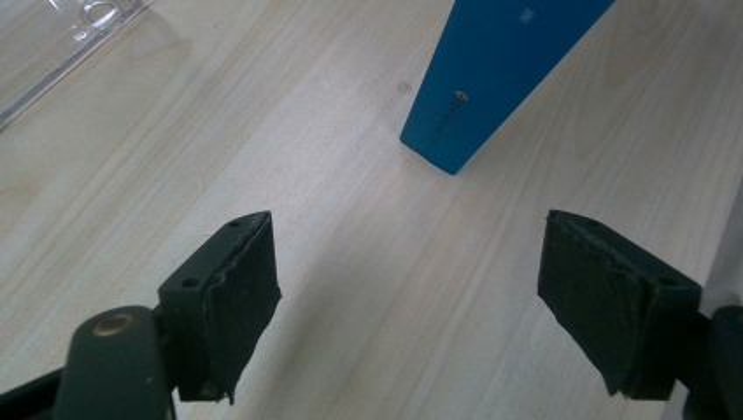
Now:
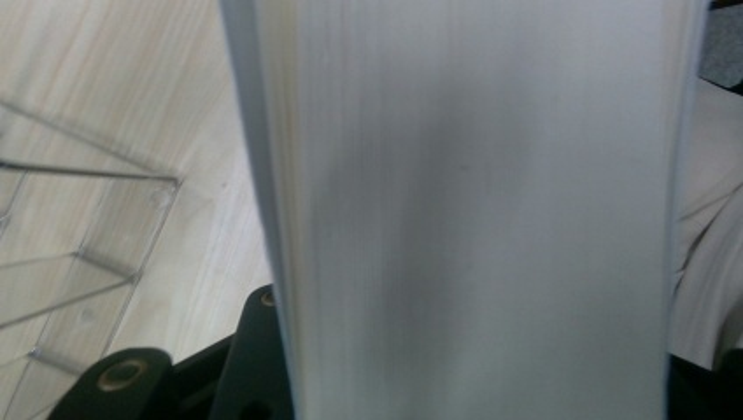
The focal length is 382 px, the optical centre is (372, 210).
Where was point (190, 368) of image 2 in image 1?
on the gripper
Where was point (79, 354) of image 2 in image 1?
out of view
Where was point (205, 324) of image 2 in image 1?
[94, 249]
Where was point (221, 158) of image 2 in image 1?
out of view
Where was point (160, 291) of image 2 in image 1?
[30, 167]
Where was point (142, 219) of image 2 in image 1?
[55, 41]
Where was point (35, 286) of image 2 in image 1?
out of view
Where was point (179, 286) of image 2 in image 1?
[73, 165]
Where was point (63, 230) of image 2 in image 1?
out of view
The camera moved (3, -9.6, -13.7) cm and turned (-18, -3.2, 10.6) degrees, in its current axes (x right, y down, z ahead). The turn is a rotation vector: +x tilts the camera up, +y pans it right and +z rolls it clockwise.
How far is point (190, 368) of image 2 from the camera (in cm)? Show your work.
Match in image 1: it moves with the camera, so can't triangulate
Estimated depth ≈ 6.5 cm
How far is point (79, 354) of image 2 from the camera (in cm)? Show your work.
Match in image 1: out of view, so can't triangulate
Estimated depth ≈ 27.7 cm
